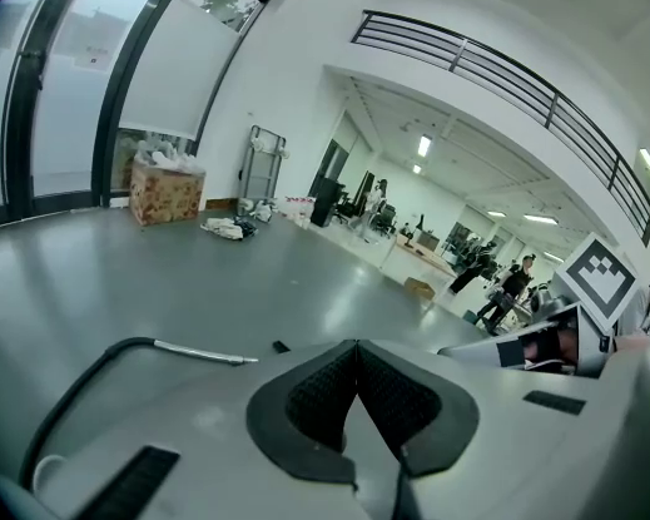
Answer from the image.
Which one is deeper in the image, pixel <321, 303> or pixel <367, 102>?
pixel <367, 102>
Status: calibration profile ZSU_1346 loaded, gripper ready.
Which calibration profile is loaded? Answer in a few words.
ZSU_1346
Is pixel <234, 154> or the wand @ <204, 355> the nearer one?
wand @ <204, 355>
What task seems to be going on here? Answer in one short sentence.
No clear task can be seen, as the gripper is just facing a large open room.
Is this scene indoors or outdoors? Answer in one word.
Indoors
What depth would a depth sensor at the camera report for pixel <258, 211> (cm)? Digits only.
239
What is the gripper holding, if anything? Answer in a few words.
Nothing that can be seen
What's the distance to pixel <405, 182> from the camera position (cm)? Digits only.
582
